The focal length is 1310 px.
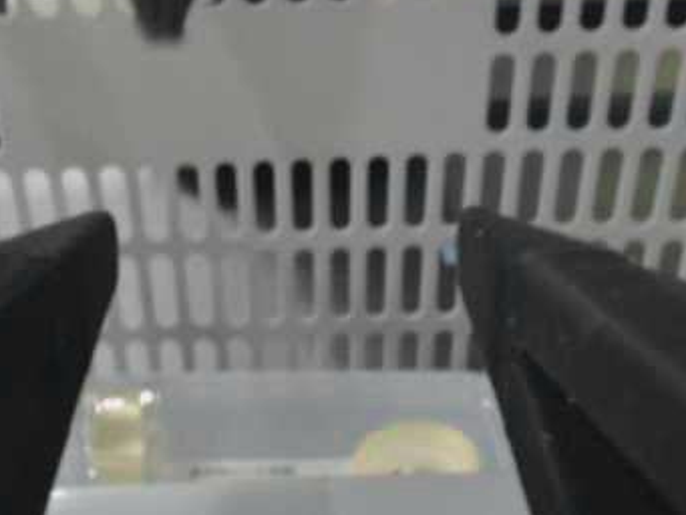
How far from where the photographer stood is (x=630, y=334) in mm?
103

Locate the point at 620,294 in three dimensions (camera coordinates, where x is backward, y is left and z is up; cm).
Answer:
(-11.4, -2.4, -0.3)

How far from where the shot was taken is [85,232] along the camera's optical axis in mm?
143

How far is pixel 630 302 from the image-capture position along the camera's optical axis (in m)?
0.112

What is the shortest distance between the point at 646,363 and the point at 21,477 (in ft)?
0.202

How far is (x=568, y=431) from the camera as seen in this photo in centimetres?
13.0

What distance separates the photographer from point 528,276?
129 millimetres

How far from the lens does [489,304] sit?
0.477 feet

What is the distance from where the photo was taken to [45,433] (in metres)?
0.132

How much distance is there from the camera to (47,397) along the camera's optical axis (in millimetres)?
134

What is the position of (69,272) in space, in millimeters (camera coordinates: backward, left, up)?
(-135, 28, -2)

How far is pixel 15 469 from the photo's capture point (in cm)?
12.6

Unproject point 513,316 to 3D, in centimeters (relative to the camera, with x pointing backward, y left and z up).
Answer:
(-13.6, -1.7, -0.6)
